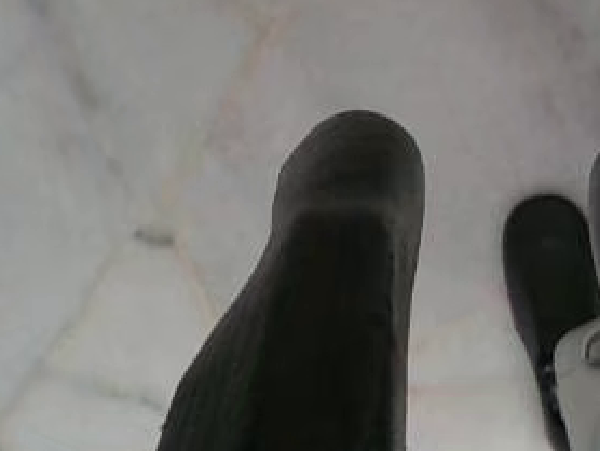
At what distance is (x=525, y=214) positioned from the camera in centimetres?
60.9

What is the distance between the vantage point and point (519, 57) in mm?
604

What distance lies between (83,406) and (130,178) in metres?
0.175

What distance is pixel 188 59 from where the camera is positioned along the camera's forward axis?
0.661 meters

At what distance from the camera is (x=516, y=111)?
60.9cm

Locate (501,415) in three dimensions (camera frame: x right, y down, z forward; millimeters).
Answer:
(146, 137, 632)

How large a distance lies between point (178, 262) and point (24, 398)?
15.8 cm

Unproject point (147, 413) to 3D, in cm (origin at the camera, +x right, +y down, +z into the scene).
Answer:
(-10.9, 13.7, 69.4)

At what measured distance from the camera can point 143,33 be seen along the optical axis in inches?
26.28

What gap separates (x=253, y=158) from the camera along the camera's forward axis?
0.656m

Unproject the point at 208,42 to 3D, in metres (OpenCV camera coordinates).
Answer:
(-0.067, -0.137, 0.656)

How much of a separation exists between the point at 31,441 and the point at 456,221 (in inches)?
14.26

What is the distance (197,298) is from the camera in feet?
2.218

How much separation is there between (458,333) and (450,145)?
13.6cm

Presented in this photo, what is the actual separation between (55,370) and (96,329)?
0.147ft

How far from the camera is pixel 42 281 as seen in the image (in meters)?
0.704

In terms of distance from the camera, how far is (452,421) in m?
0.641
